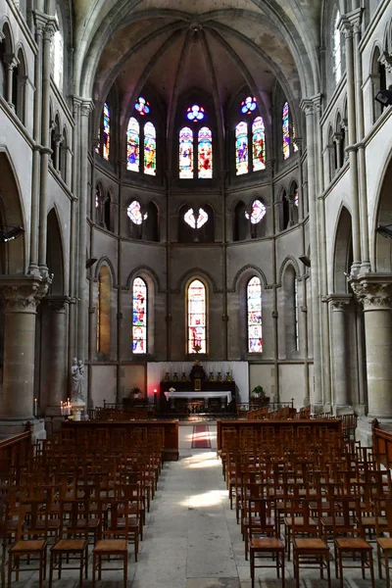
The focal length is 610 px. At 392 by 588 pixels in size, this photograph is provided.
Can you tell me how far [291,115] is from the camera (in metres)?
35.2

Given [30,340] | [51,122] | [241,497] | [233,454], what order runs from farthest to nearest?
1. [51,122]
2. [30,340]
3. [233,454]
4. [241,497]

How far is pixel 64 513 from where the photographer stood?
8992mm

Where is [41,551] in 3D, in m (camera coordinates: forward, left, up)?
(7.14, 1.82, -3.03)

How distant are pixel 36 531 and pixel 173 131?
35.2 meters

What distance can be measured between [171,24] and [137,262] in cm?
1399

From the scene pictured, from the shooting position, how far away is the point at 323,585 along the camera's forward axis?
25.9ft

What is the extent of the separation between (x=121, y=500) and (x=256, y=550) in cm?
231

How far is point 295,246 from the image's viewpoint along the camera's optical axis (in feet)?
112

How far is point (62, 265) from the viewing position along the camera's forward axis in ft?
84.2

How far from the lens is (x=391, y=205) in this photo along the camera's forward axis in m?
19.6

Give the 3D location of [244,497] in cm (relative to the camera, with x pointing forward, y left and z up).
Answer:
(1001, -80, -336)

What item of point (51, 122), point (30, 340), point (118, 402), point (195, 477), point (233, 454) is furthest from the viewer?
point (118, 402)

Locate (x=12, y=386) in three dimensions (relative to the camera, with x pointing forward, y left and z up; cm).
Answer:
(1928, 585, -295)

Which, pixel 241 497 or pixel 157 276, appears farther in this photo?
pixel 157 276

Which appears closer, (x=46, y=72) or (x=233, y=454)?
(x=233, y=454)

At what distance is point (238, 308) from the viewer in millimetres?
38031

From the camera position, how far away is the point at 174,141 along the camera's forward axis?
40.4 metres

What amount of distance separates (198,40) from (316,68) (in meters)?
11.4

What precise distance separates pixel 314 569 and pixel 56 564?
3.65 metres

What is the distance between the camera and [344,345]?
24906 mm

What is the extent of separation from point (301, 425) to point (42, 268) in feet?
33.3
